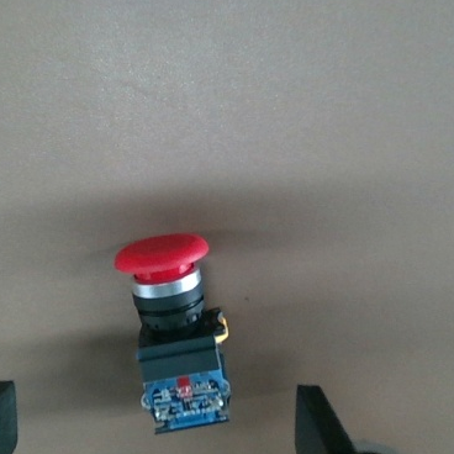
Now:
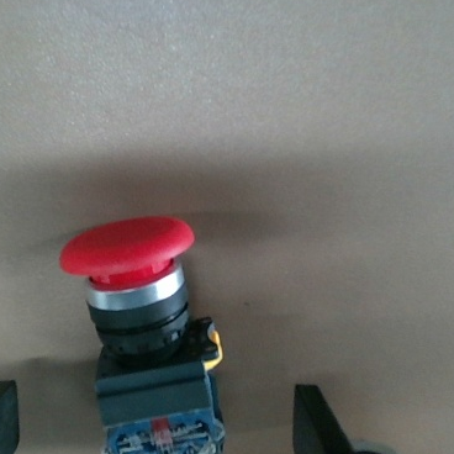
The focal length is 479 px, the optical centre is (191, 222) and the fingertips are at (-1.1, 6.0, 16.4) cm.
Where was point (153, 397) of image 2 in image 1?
[179, 362]
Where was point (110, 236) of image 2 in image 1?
[149, 246]
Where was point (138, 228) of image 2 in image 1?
[170, 241]
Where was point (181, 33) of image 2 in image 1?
[199, 104]
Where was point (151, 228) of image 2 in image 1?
[179, 241]
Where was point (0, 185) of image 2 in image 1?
[68, 210]
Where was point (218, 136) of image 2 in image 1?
[226, 175]
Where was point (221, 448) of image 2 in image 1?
[227, 401]
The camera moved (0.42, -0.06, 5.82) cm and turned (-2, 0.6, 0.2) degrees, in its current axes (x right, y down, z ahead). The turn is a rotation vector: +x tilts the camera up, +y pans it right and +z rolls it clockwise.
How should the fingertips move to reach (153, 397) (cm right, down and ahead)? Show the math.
In image 1: (179, 362)
Lens distortion: small
Without the rotation = (179, 362) rotated by (2, -0.6, -0.2) degrees = (175, 344)
Disparity in y = 344 − 397 = -53 px
Pixels from centre = 344 − 222 = 122 px
Depth = (focal length × move down − pixels from centre × move ahead) ÷ disparity = (479 × (-0.06) − 122 × 5.82) ÷ (-53) = (-28.74 − 710.04) ÷ (-53) = -738.78 ÷ (-53) = 13.9 cm
Right of the camera = (x − centre x) × depth ÷ focal length = (153 − 191) × 13.9 ÷ 479 = -1.1 cm
Down from the camera = (y − centre y) × depth ÷ focal length = (397 − 222) × 13.9 ÷ 479 = 5.1 cm
Offset = (right, down, depth) − fingertips = (-1.1, 5.1, 13.9) − (-1.1, 6.0, 16.4) = (0.0, -0.9, -2.5) cm
If I closed now, would that point be between the fingertips? maybe
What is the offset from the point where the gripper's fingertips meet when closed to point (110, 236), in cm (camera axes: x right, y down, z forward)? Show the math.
In image 1: (149, 246)
Lens distortion: small
Without the rotation = (149, 246) rotated by (2, -0.6, -0.2) degrees = (144, 229)
Disparity in x = 144 − 110 = 34 px
Pixels from centre = 144 − 191 = -47 px
Depth = (focal length × move right − pixels from centre × move ahead) ÷ disparity = (479 × 0.42 − (-47) × 5.82) ÷ 34 = (201.18 − (-273.54)) ÷ 34 = 474.72 ÷ 34 = 14.0 cm
Right of the camera = (x − centre x) × depth ÷ focal length = (110 − 191) × 14.0 ÷ 479 = -2.4 cm
Down from the camera = (y − centre y) × depth ÷ focal length = (236 − 222) × 14.0 ÷ 479 = 0.4 cm
Offset = (right, down, depth) − fingertips = (-2.4, 0.4, 14.0) − (-1.1, 6.0, 16.4) = (-1.3, -5.6, -2.4) cm
If I closed now, would that point be between the fingertips? no
